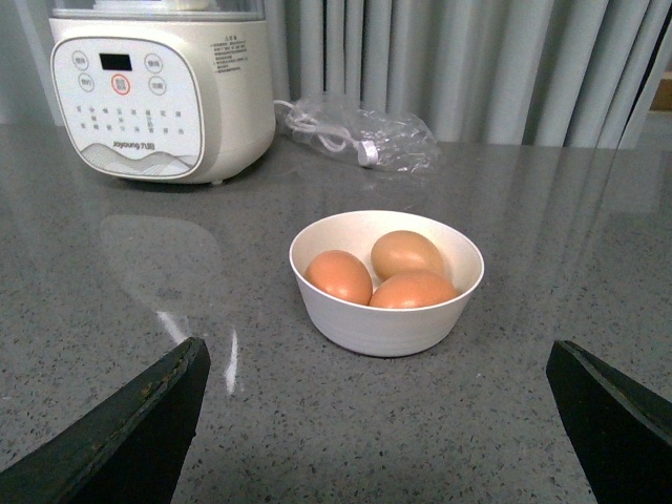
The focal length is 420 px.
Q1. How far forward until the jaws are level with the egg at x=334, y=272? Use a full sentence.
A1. In the gripper's forward direction, the gap from the tips to the egg at x=334, y=272 measures 5.4 inches.

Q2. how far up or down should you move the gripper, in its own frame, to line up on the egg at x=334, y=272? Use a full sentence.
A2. In the end effector's frame, the vertical correction needed to align with the egg at x=334, y=272 is 2.5 inches down.

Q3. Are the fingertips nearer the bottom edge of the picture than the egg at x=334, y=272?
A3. Yes.

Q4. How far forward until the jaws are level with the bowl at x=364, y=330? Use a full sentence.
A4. In the gripper's forward direction, the gap from the tips to the bowl at x=364, y=330 measures 4.0 inches.

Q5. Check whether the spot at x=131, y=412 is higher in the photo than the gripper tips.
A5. No.

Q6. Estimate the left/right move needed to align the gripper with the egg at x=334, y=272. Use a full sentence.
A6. Measured left/right from the fingertips, the egg at x=334, y=272 sits 0.4 inches to the left.

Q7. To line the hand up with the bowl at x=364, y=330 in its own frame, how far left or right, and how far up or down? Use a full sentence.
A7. To center the bowl at x=364, y=330 on the tool axis, the gripper moves 0.3 inches to the right and 3.1 inches down.

